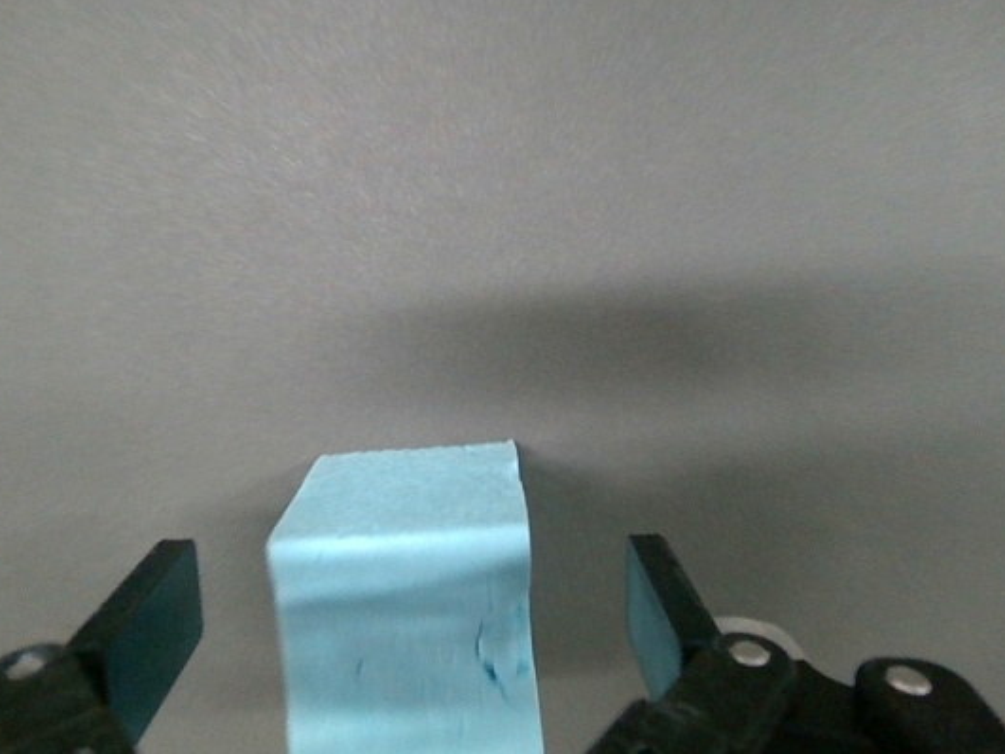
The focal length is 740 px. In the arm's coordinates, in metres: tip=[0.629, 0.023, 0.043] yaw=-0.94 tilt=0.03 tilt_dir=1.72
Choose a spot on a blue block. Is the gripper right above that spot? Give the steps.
Blue block: at (400, 550)
Going straight down, the gripper lands at: (416, 585)
Gap right in the picture ≈ -0.003 m
Gap up in the picture ≈ 0.012 m
Picture right, in the arm's axes = (cos(yaw), sin(yaw)) = (cos(-0.94), sin(-0.94)) = (0.590, -0.808)
Picture up, in the arm's axes = (-sin(yaw), cos(yaw)) = (0.808, 0.590)
Move = gap right × picture right + gap up × picture up = -0.003 × (0.590, -0.808) + 0.012 × (0.808, 0.590) = (0.008, 0.010) m
Target = tip + move = (0.629, 0.023) + (0.008, 0.010) = (0.637, 0.033) m
Length of the move = √(0.008² + 0.010²) = 0.013 m
Lined up (within 0.02 m)? 0.013 < 0.02, so yes
